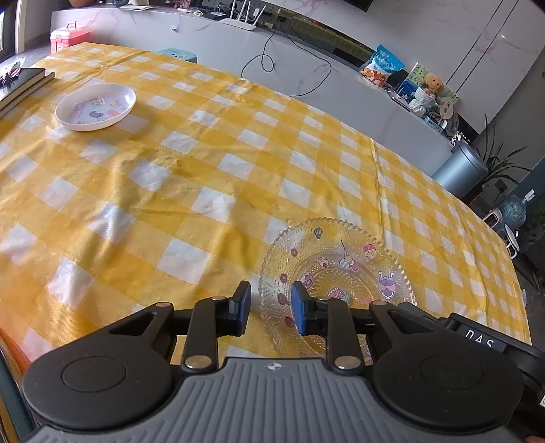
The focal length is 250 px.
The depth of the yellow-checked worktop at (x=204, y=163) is 0.22 m.
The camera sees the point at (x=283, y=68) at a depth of 1.17 m.
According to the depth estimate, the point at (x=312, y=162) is 0.29 m from the camera.
